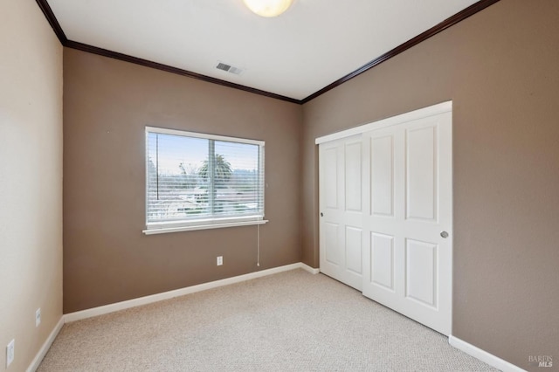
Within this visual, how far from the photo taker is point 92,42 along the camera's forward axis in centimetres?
235

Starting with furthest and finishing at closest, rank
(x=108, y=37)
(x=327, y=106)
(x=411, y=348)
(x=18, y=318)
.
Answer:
(x=327, y=106), (x=108, y=37), (x=411, y=348), (x=18, y=318)

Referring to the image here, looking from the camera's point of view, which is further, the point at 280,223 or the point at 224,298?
the point at 280,223

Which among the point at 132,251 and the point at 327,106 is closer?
the point at 132,251

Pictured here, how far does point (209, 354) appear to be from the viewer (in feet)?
6.18

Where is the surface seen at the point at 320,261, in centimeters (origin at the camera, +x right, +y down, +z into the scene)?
(65, 118, 363)

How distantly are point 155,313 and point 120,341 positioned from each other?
47 centimetres

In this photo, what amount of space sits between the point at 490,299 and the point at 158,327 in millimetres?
2870

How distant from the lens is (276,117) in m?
3.67

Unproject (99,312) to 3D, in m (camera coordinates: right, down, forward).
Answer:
(-1.90, 1.33, 2.45)

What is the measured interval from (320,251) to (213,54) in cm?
301

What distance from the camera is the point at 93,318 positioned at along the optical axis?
7.85ft

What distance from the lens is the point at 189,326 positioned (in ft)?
7.45

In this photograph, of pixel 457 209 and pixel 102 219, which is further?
pixel 102 219

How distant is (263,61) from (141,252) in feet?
8.63

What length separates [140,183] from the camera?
105 inches

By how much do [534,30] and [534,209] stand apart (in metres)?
1.23

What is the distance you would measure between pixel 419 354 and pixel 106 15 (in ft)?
12.6

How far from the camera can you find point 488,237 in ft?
5.90

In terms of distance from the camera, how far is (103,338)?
6.81 feet

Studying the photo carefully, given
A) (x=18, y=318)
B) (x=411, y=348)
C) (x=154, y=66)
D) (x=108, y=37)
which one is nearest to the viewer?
(x=18, y=318)

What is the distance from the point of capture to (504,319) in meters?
1.71

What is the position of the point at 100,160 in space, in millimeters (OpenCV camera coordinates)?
(-1904, -273, 2469)
